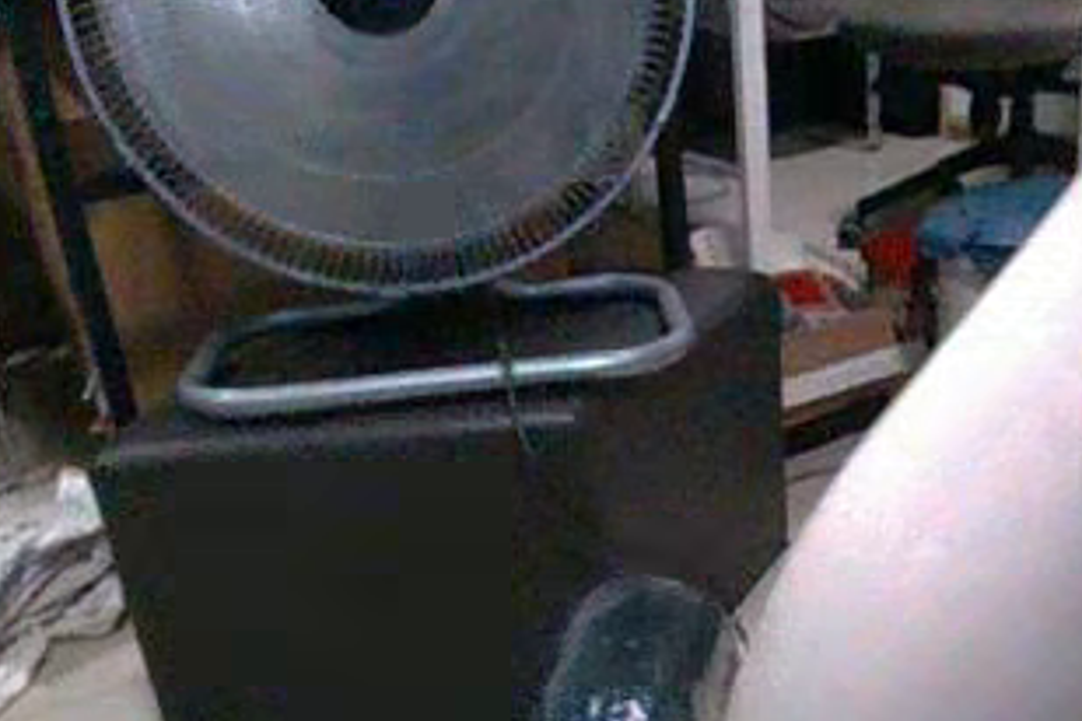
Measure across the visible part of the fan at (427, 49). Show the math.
Physical size ≈ 40.5 cm
Edge pixels: (75, 49), (684, 49)
Size in the image = 684 - 75 = 609 px
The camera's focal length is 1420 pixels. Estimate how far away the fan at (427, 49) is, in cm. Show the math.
Depth = focal length * physical size / size in the image = 1420 * 40.5 / 609 = 94.4 cm
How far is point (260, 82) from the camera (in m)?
0.935
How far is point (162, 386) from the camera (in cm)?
117.7
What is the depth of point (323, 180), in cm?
95.8
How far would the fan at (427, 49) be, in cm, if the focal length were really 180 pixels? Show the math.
Depth = focal length * physical size / size in the image = 180 * 40.5 / 609 = 12.0 cm
